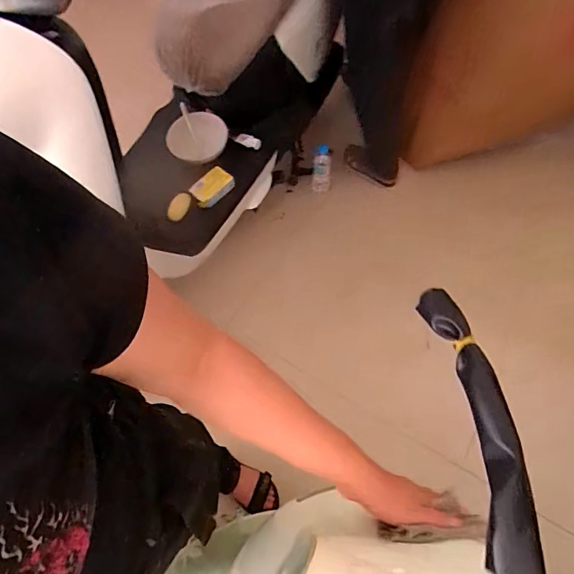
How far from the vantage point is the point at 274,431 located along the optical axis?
15.25 inches

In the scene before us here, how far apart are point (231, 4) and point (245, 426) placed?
983 millimetres

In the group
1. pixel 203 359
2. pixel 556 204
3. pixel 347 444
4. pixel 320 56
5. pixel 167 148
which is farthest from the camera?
pixel 556 204

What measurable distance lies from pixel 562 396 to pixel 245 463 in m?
1.325

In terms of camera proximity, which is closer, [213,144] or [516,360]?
[213,144]

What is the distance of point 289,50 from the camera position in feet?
3.914

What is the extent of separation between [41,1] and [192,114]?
691 mm

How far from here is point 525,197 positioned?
68.02 inches

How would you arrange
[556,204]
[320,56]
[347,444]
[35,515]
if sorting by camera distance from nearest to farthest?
[35,515] → [347,444] → [320,56] → [556,204]

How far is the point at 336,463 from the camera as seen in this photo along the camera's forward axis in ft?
1.303

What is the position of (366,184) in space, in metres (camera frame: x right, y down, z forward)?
(0.329, -0.424, 1.771)

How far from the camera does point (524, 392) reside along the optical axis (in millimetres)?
1803

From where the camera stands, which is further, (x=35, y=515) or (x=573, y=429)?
(x=573, y=429)

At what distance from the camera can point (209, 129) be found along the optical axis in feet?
4.296

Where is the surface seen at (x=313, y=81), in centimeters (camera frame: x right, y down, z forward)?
(8.2, -64.7, 135.3)

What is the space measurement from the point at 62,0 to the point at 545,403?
1989mm

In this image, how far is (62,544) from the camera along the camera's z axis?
21.5 centimetres

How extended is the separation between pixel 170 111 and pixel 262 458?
105.4cm

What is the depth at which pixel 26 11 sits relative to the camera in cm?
64.7

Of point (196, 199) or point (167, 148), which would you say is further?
point (167, 148)

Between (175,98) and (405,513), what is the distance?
1.286 metres

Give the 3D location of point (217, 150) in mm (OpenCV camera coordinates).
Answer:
(-214, -420, 1324)

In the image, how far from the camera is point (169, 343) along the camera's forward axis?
1.049ft
